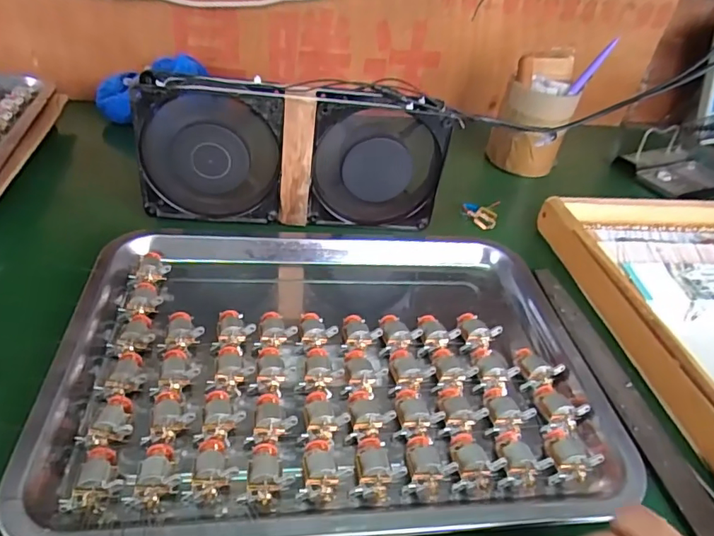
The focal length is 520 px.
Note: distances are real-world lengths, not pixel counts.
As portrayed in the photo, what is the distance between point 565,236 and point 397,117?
7.58 inches

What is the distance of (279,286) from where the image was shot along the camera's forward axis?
0.553 metres

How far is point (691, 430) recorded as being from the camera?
0.345 metres

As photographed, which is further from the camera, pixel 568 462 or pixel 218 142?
pixel 218 142

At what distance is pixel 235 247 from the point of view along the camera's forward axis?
0.463 metres

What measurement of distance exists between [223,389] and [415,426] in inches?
4.75

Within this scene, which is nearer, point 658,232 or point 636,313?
point 636,313

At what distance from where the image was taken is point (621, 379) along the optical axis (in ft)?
1.241

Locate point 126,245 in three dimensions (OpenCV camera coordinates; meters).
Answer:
(-0.183, -0.018, 0.417)

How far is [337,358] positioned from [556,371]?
0.154 metres

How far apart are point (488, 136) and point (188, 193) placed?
1.261 ft

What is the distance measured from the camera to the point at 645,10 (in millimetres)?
702

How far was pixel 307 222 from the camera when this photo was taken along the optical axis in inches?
19.56

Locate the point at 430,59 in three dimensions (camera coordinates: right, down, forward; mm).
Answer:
(97, -276, 693)

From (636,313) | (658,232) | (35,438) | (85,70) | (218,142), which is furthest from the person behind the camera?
(85,70)

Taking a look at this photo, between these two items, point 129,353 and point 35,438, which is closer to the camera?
point 35,438

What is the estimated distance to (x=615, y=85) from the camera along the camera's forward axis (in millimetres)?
766

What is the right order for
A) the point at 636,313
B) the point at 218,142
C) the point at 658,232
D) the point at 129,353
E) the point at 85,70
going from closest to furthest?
the point at 129,353 → the point at 636,313 → the point at 218,142 → the point at 658,232 → the point at 85,70

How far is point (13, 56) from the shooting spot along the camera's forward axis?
0.616m

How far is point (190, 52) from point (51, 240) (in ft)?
0.912

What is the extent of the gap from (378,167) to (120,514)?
0.329 meters

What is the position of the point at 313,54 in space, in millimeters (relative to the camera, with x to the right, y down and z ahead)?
(-55, -270, 663)

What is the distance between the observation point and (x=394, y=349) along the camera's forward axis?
1.228 ft
